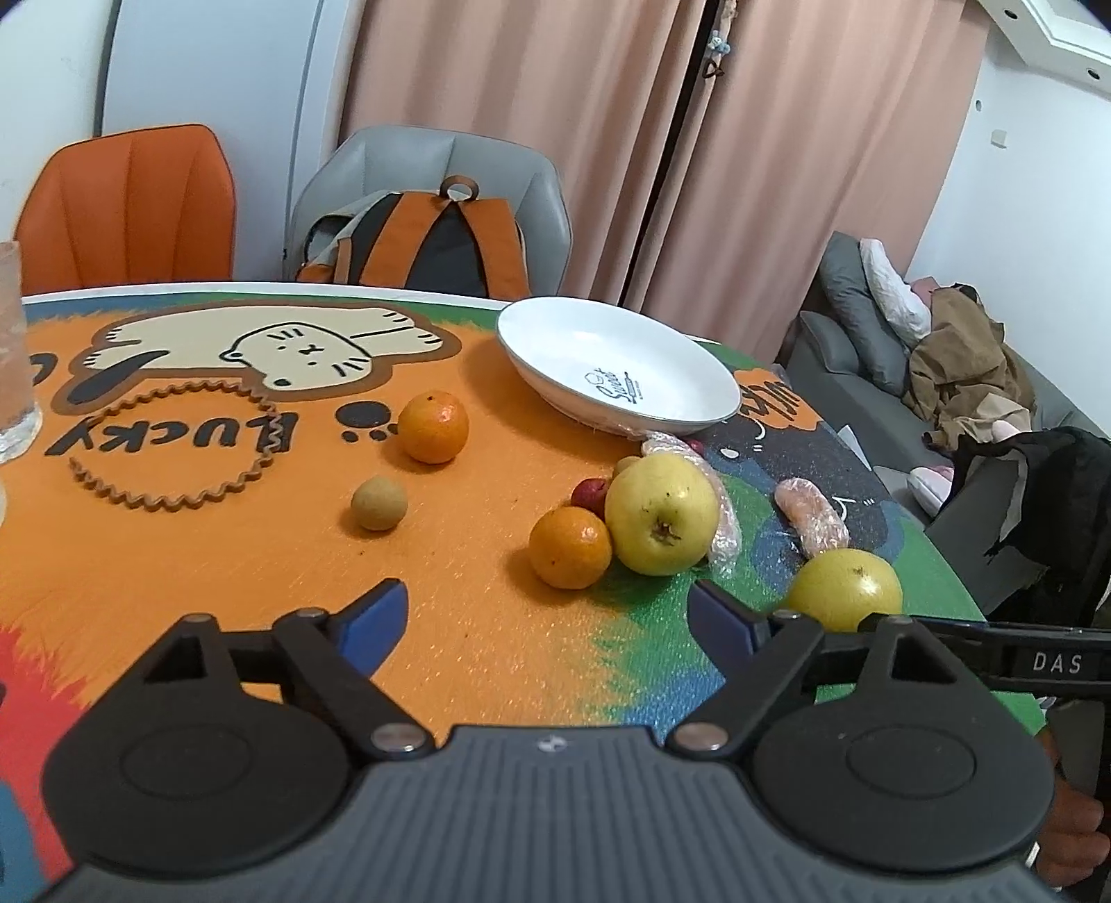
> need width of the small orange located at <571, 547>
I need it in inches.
1.5 in
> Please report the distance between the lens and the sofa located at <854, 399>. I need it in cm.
165.6 cm
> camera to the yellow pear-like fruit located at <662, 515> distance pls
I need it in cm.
22.9 cm
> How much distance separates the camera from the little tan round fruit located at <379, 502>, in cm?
23.8 cm
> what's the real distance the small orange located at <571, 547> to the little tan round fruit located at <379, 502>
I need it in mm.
94 mm
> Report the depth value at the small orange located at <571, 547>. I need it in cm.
23.1 cm
